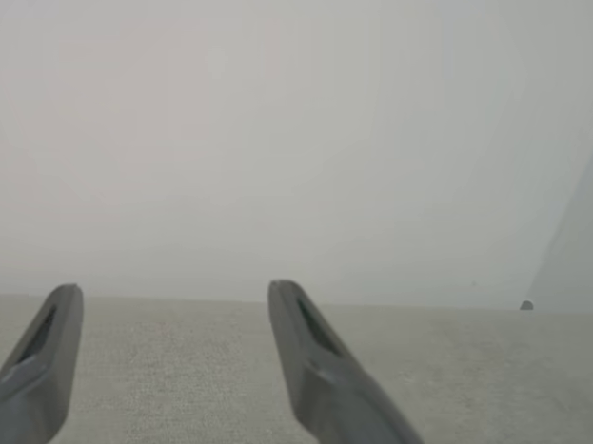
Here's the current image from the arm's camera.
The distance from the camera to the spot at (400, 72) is 0.605 m.
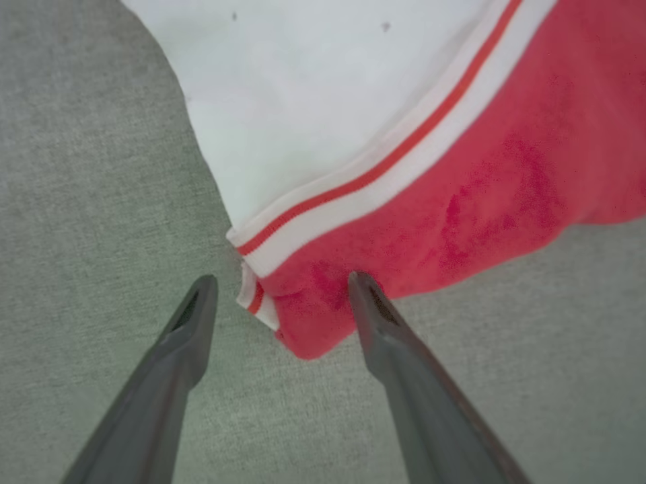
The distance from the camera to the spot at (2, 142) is 0.103 m.
